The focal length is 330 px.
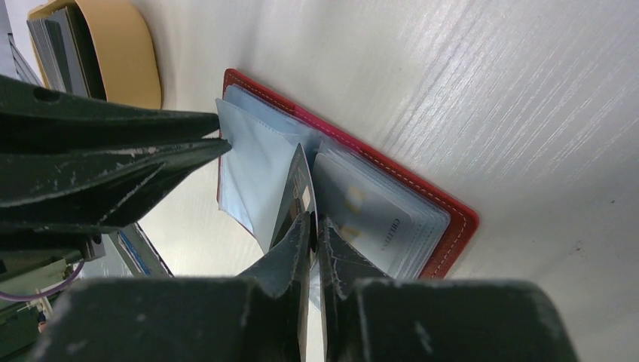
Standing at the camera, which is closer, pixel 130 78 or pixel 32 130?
pixel 32 130

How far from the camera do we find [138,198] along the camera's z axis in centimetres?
18.2

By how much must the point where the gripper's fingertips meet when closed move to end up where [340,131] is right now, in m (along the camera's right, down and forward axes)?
(0.012, -0.040, 0.003)

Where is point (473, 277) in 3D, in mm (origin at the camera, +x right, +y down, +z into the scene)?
(63, 38, 130)

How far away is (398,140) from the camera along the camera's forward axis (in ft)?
0.443

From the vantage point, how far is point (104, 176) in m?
0.140

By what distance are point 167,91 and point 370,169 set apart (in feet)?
0.634

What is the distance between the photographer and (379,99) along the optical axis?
5.33 inches

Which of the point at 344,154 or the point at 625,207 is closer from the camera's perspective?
the point at 625,207

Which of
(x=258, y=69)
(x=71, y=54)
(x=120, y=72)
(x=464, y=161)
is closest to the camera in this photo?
(x=464, y=161)

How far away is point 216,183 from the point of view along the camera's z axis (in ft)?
0.805

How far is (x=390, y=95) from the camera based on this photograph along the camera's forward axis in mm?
131

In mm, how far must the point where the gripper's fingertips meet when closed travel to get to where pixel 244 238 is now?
109

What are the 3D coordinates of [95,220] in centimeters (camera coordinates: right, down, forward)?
(-11.3, 1.9, 16.4)

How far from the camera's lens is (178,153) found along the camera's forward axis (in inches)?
6.45

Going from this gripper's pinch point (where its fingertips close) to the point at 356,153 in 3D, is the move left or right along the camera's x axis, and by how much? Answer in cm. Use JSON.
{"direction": "right", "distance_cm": 1.9}

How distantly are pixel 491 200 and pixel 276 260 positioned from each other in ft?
0.264

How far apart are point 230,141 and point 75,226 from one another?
8.7 cm

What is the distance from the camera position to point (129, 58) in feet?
0.757

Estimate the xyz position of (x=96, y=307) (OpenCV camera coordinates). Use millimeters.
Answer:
(-22, 13, 32)

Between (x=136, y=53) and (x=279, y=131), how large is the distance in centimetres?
14.6

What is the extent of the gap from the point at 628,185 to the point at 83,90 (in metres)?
0.347

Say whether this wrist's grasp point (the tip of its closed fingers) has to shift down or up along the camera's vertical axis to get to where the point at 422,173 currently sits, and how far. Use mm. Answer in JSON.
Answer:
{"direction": "up", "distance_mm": 20}

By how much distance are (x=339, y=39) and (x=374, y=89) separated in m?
0.027

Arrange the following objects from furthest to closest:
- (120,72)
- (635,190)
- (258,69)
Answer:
(120,72) → (258,69) → (635,190)

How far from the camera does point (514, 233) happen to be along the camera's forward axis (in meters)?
0.115

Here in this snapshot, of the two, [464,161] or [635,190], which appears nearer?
[635,190]
